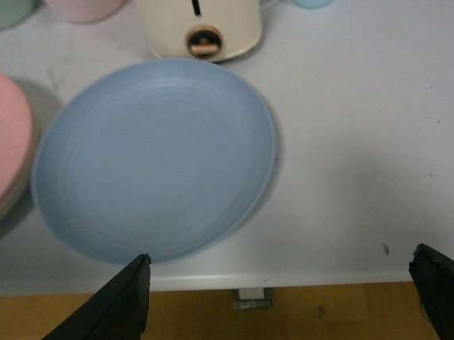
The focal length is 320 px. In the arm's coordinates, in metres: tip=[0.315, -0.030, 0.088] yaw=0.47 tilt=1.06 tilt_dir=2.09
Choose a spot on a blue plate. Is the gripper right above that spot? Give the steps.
Blue plate: pixel (154, 157)
Going straight down, the gripper lands at: (265, 324)
Gap right in the image ≈ -0.110 m
Gap up in the image ≈ 0.156 m
Image right, in the arm's axes = (cos(yaw), sin(yaw)) = (cos(0.47), sin(0.47)) = (0.892, 0.453)
Image up, in the arm's axes = (-sin(yaw), cos(yaw)) = (-0.453, 0.892)
Move = gap right * image right + gap up * image up = -0.110 * (0.892, 0.453) + 0.156 * (-0.453, 0.892) = (-0.169, 0.089) m
Goal = tip + move = (0.315, -0.030) + (-0.169, 0.089) = (0.146, 0.059) m
Distance to move = sqrt((-0.169)^2 + 0.089^2) = 0.191 m
Lined up (within 0.02 m)? 0.191 >= 0.02, so no
